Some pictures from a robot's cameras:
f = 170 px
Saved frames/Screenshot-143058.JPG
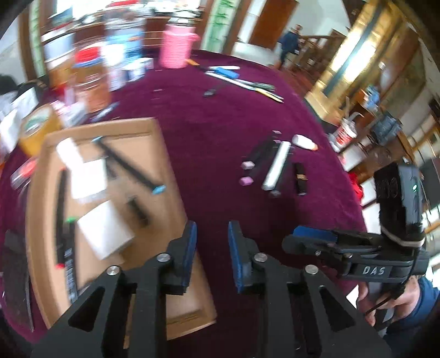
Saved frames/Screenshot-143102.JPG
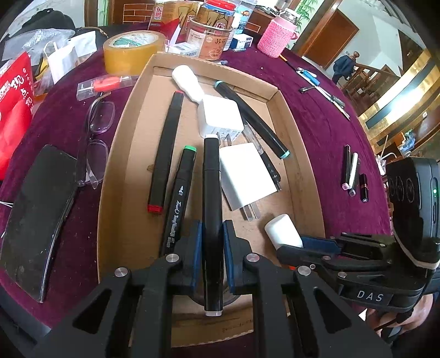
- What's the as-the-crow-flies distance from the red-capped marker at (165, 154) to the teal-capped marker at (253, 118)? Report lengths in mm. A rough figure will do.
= 133
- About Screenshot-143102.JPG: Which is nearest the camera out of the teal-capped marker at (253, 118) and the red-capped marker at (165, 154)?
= red-capped marker
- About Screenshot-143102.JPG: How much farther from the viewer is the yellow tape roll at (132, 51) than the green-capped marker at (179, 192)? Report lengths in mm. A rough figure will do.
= 37
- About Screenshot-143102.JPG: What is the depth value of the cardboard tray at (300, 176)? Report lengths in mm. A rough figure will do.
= 196
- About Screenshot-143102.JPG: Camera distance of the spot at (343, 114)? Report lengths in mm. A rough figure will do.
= 423
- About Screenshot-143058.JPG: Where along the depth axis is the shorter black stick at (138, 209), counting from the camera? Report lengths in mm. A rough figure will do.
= 201
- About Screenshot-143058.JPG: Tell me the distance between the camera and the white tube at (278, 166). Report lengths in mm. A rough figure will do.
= 307
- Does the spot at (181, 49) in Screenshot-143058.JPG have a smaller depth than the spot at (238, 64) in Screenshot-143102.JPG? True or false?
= false
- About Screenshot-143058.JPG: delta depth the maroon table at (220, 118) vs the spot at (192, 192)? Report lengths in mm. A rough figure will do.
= 99
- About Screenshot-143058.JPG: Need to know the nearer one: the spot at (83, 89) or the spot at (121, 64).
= spot at (83, 89)
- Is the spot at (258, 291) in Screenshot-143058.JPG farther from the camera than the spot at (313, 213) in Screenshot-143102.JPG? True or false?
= false
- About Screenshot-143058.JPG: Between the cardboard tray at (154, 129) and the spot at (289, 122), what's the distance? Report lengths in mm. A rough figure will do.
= 374
